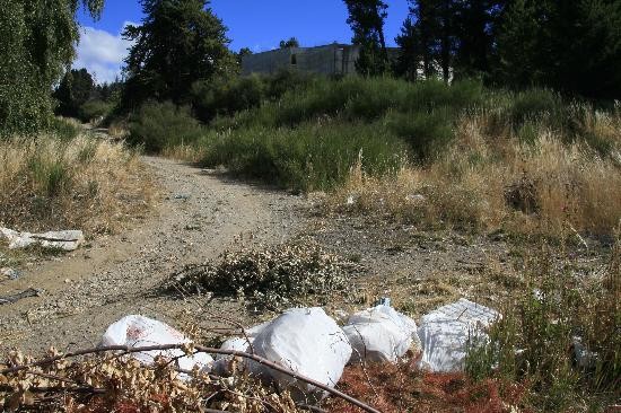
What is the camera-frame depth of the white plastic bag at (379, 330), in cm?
315.6
